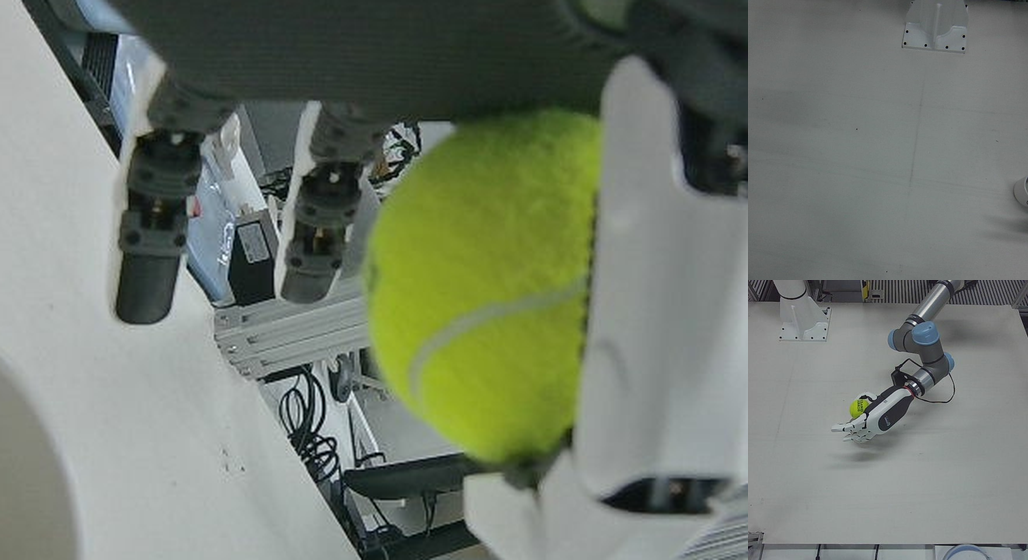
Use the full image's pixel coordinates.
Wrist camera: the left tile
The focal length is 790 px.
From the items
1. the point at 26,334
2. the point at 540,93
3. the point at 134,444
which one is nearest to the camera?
the point at 540,93

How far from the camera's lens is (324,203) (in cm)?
21.4

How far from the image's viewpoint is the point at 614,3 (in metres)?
0.085

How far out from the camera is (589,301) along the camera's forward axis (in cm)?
8.4

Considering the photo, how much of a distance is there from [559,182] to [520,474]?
0.039m

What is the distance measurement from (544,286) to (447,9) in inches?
1.44

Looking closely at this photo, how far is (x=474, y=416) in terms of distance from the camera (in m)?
0.109

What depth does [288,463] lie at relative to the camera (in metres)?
0.841

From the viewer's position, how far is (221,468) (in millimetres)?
636

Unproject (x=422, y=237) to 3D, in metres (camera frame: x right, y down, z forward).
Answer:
(0.007, -0.006, 0.109)

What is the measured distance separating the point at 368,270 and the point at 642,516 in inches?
2.14

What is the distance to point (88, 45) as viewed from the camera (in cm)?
61.2

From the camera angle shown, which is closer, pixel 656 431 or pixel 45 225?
pixel 656 431

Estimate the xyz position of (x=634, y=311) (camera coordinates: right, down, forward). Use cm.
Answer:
(2.5, 0.3, 7.6)

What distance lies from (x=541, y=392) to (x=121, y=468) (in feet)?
1.359

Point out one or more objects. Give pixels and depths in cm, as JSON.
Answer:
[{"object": "ball", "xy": [492, 294], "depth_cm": 10.5}]

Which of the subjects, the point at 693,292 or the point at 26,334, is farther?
the point at 26,334

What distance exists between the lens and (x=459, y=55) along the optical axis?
0.319 ft
